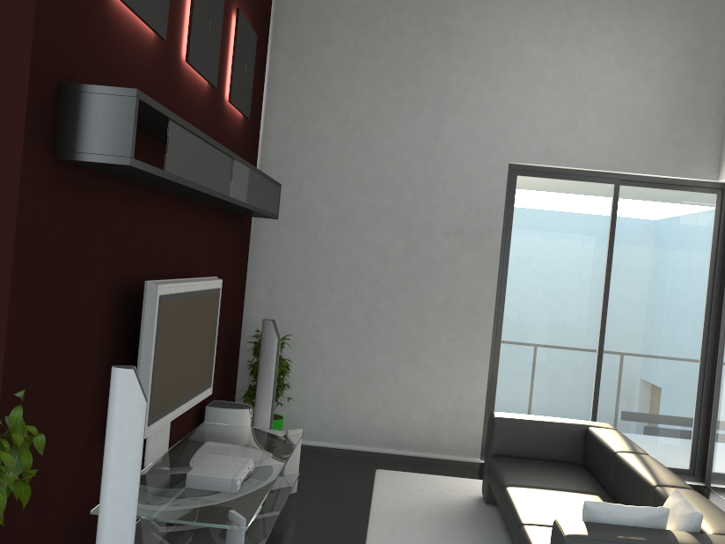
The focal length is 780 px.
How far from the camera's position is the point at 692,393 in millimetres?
7001

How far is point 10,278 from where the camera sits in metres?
2.84

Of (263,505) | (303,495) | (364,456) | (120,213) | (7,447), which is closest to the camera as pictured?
(7,447)

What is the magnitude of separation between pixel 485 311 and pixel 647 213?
1717mm

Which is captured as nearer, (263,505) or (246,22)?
(263,505)

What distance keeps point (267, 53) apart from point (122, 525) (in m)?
4.85

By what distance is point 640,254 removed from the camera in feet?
23.0

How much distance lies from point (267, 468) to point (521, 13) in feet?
15.1

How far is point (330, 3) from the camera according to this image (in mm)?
7017

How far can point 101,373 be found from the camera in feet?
12.4

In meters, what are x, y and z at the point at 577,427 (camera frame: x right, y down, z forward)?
(1.56, 1.13, 5.63)

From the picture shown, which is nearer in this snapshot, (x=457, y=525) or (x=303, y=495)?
(x=457, y=525)

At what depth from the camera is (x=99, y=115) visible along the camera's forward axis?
307 centimetres

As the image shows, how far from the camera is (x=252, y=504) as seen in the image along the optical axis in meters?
3.92

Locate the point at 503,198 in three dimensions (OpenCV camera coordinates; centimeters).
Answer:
(126, -66, 695)

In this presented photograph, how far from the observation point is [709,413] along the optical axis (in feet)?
22.7

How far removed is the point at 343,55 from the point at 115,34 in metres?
3.68

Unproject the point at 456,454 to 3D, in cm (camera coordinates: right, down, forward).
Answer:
(84, 164, 699)

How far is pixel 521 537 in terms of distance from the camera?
4.04m

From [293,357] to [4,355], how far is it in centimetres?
430

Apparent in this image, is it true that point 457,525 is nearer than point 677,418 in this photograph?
Yes

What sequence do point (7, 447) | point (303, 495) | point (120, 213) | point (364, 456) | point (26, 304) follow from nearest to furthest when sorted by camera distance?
point (7, 447)
point (26, 304)
point (120, 213)
point (303, 495)
point (364, 456)

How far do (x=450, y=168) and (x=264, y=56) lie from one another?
192 cm
